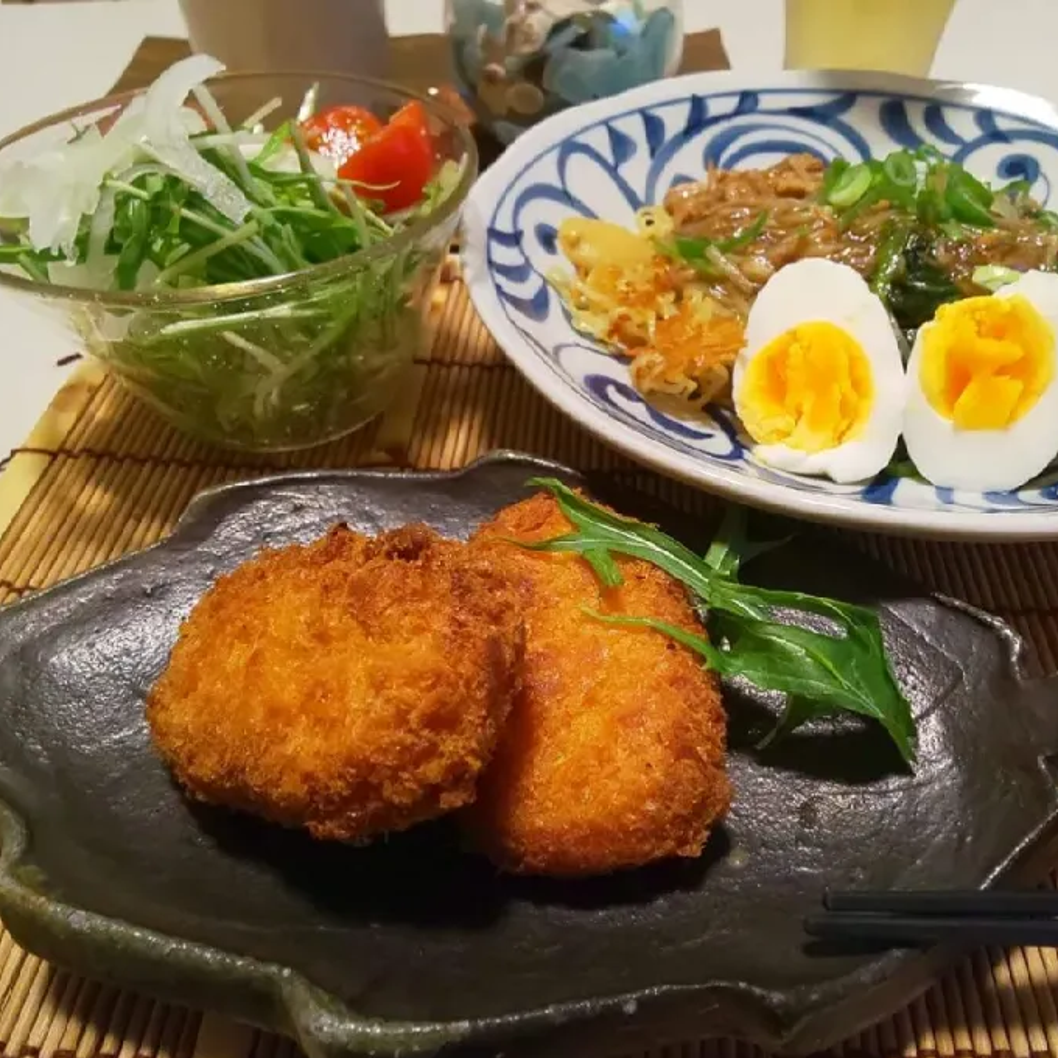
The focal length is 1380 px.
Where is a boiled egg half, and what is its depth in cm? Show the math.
Location: (820, 374)
Opposite edges: (806, 259), (834, 481)
Apparent size = sqrt((834 - 806)^2 + (481 - 259)^2) = 224 px
Physical size ≈ 5.5 cm
Depth = focal length * physical size / apparent size = 1380 * 5.5 / 224 = 33.9 cm
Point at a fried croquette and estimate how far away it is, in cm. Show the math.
Location: (344, 683)
Opposite edges: (154, 742), (518, 624)
Apparent size = sqrt((518 - 154)^2 + (742 - 624)^2) = 383 px
Physical size ≈ 7.0 cm
Depth = focal length * physical size / apparent size = 1380 * 7.0 / 383 = 25.2 cm
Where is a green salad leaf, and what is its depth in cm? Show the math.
Location: (749, 618)
Opposite edges: (531, 484), (914, 724)
Apparent size = sqrt((914 - 531)^2 + (724 - 484)^2) = 452 px
Physical size ≈ 8.9 cm
Depth = focal length * physical size / apparent size = 1380 * 8.9 / 452 = 27.2 cm
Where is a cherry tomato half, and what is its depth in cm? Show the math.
Location: (394, 161)
Opposite edges: (371, 198), (423, 111)
Apparent size = sqrt((423 - 371)^2 + (198 - 111)^2) = 101 px
Physical size ≈ 2.7 cm
Depth = focal length * physical size / apparent size = 1380 * 2.7 / 101 = 36.9 cm
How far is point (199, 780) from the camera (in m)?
0.253
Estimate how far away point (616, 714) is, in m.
0.261
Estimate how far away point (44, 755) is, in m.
0.263
